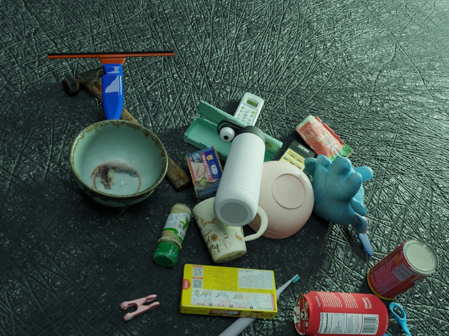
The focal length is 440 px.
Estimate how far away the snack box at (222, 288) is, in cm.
71.3
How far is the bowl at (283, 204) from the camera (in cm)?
81.8
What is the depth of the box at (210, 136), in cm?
89.2
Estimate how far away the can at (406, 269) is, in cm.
78.6
